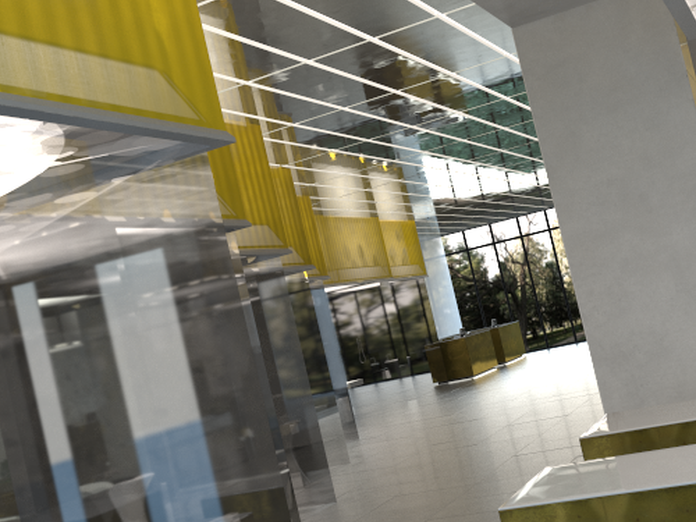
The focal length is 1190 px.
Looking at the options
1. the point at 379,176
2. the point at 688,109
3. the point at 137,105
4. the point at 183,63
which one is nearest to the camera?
the point at 137,105

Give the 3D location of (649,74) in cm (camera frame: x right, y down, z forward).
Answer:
(313, -196, 1329)

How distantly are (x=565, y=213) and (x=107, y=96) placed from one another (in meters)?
7.94

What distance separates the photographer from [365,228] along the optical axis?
121 feet

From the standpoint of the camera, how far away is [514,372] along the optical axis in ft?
136

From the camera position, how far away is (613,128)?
13414 mm

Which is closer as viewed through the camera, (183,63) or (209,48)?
(183,63)

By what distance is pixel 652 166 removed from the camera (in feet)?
43.6

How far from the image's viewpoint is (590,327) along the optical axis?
13.5m

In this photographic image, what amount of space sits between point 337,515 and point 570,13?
7.44m

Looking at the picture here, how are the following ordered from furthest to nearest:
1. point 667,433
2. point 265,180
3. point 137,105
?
1. point 265,180
2. point 667,433
3. point 137,105

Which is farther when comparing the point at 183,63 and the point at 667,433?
the point at 667,433

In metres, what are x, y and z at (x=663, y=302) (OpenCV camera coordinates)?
(3.29, 0.46, 13.28)

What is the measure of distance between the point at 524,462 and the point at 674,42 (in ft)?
24.3

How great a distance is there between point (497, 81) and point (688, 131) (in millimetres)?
6949

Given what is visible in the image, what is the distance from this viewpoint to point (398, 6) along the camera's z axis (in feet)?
44.8

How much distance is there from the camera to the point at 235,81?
1525cm

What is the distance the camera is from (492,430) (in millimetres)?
23876

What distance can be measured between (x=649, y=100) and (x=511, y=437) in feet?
32.7

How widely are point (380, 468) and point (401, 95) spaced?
6.71 meters

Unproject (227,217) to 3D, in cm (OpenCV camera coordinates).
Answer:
(-132, -47, 1284)

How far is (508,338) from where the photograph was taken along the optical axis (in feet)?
161
